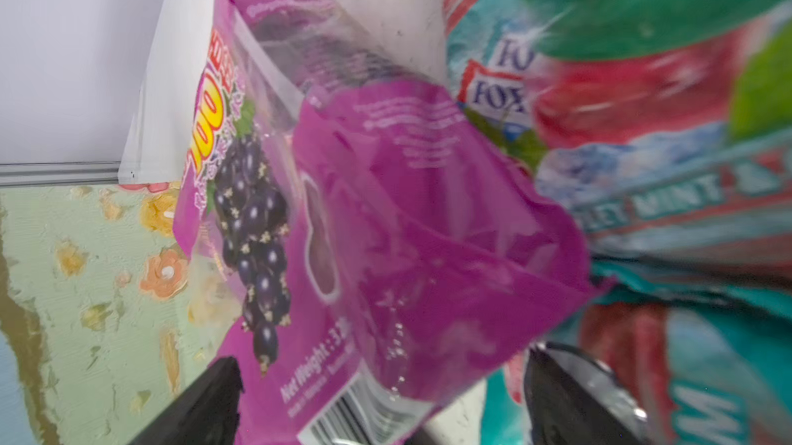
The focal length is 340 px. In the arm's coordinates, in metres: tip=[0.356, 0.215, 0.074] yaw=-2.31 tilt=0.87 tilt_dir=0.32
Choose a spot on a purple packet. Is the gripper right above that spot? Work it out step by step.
Purple packet: at (391, 249)
Going straight down, the gripper lands at: (378, 372)
Gap right in the picture: about 0.014 m
Gap up in the picture: about 0.038 m
Picture right, in the arm's axes = (cos(yaw), sin(yaw)) = (cos(-2.31), sin(-2.31)) = (-0.674, -0.739)
Picture up, in the arm's axes = (-sin(yaw), cos(yaw)) = (0.739, -0.674)
Move = gap right * picture right + gap up * picture up = 0.014 * (-0.674, -0.739) + 0.038 * (0.739, -0.674) = (0.019, -0.036) m
Goal = tip + move = (0.356, 0.215) + (0.019, -0.036) = (0.375, 0.179) m
Length of the move = sqrt(0.019^2 + (-0.036)^2) = 0.041 m
Lined up (within 0.02 m)? 0.041 >= 0.02, so no
